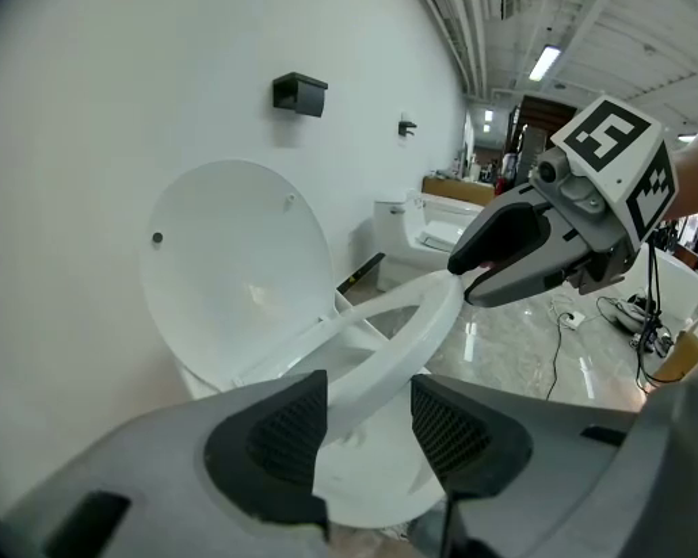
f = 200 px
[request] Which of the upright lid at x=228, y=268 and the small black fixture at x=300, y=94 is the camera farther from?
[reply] That's the small black fixture.
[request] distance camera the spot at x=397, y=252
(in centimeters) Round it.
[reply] 118 centimeters, roughly.
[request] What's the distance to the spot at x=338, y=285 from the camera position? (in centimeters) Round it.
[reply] Looks like 132 centimeters.
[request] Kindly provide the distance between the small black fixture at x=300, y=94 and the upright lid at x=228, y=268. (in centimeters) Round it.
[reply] It comes to 61 centimeters.
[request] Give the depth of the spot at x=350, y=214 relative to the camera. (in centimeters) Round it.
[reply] 119 centimeters or so.
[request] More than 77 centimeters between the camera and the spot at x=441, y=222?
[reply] yes
